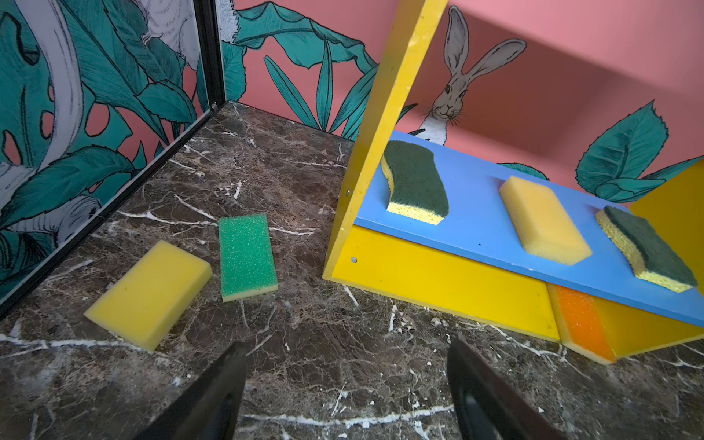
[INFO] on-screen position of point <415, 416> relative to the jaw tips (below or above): below
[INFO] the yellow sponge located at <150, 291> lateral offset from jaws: left 215 mm
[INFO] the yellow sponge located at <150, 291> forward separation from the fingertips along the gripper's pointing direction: 152 mm
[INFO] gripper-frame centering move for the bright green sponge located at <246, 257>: left 132 mm, down 117 mm
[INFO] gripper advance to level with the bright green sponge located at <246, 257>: 220 mm
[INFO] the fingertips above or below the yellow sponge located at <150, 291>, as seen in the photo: below
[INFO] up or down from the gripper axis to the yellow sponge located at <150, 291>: down
